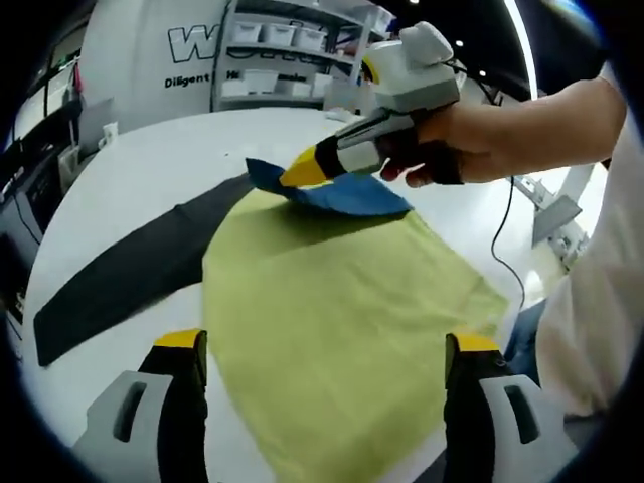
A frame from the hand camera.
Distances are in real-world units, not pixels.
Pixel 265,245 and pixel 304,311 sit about 0.09 m from each other.
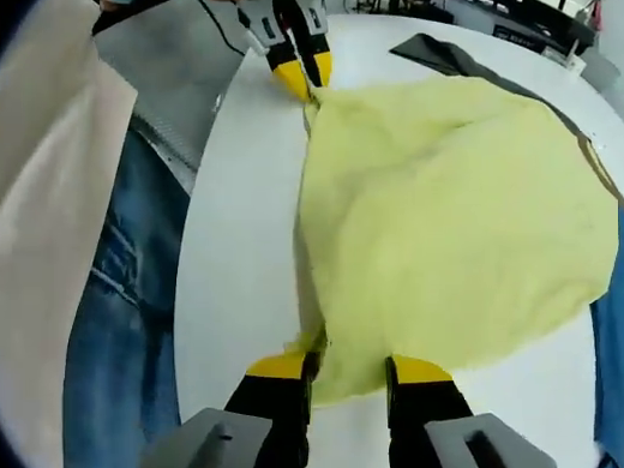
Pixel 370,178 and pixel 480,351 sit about 0.13 m from each other.
